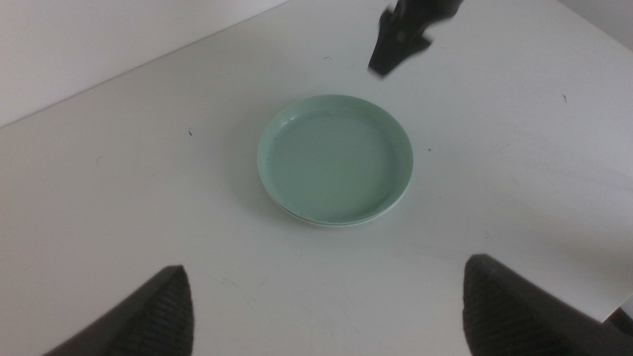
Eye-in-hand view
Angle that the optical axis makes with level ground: 58 deg
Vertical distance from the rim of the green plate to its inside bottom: 14 millimetres
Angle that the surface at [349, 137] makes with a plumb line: 90 deg
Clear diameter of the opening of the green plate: 178 millimetres
